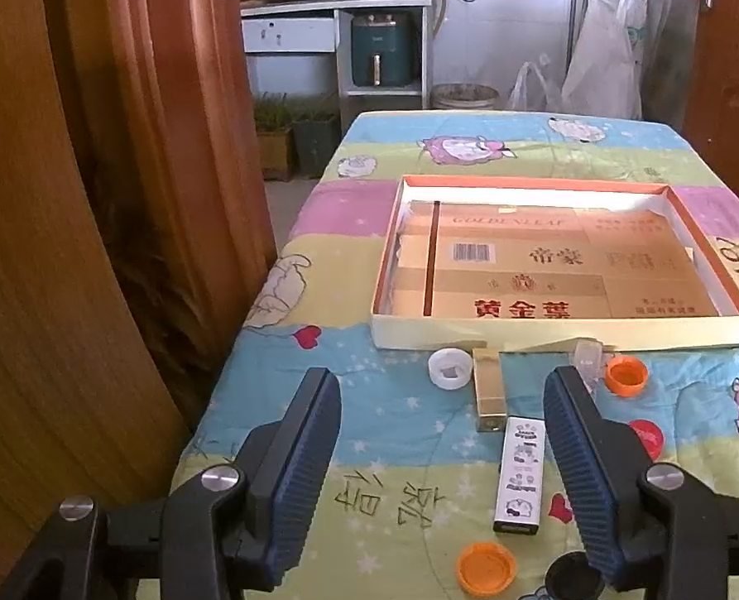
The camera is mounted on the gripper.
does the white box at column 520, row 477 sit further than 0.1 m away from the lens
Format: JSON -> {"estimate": true}
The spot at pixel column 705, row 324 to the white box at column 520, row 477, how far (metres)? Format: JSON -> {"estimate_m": 0.188}
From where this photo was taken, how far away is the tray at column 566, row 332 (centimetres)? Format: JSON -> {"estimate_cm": 34.0}
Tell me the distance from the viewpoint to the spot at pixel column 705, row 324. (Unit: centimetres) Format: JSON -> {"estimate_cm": 31.8}
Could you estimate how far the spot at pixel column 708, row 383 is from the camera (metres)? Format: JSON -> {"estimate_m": 0.308}
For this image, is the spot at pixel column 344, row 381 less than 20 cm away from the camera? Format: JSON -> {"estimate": false}
